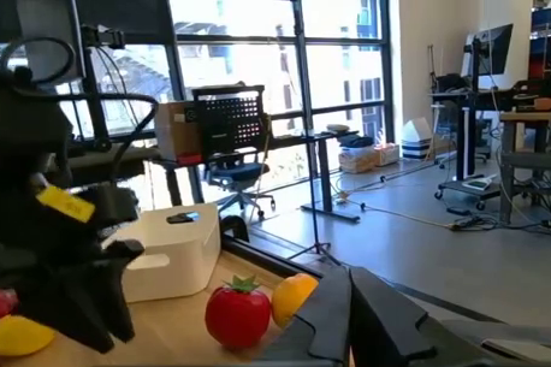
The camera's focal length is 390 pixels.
To fit around the red fruit at x=238, y=312, the fingers should spread 7cm.
The straight-line distance between the red fruit at x=238, y=312 and the yellow fruit at x=297, y=286 is 7cm.
